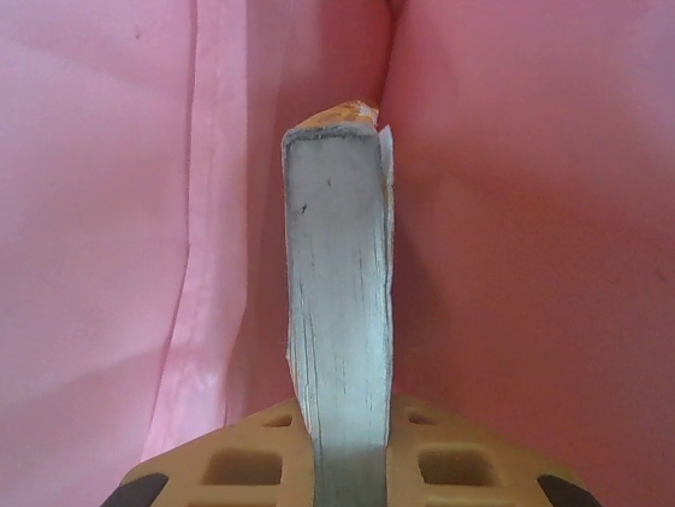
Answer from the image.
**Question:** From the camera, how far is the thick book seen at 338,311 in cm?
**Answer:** 6.5 centimeters

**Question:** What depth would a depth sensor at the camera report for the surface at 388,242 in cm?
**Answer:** 6.3 centimeters

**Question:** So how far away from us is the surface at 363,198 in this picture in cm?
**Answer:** 6.2 centimeters

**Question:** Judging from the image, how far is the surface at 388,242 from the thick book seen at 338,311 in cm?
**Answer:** 1.2 centimeters

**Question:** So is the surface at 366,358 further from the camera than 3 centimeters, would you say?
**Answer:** yes

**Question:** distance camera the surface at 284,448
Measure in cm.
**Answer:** 7.2 centimeters

